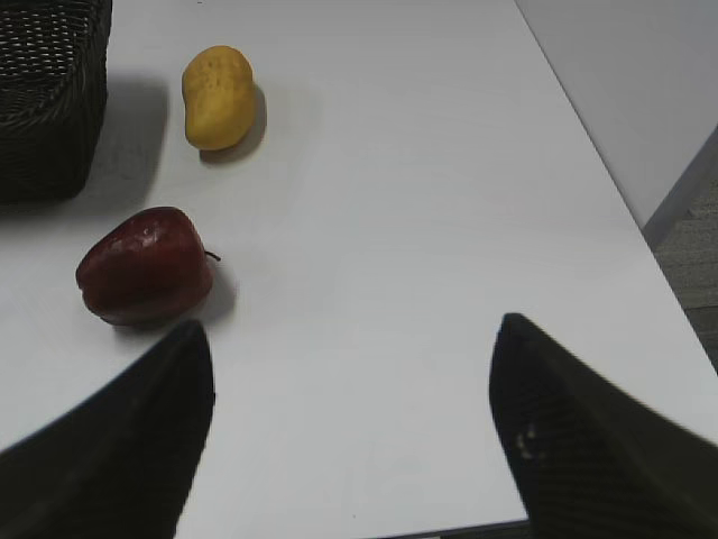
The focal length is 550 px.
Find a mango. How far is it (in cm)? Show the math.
Position in the image: (219, 98)
Opposite edges: (184, 101), (257, 96)
Apparent span = sqrt((257 - 184)^2 + (101 - 96)^2) = 73 px
Actual span ≈ 6.0 cm
Distance = focal length * actual span / apparent span = 550 * 6.0 / 73 = 45.2 cm
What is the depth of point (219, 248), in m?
0.411
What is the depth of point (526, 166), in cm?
47.3
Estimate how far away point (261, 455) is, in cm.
32.1
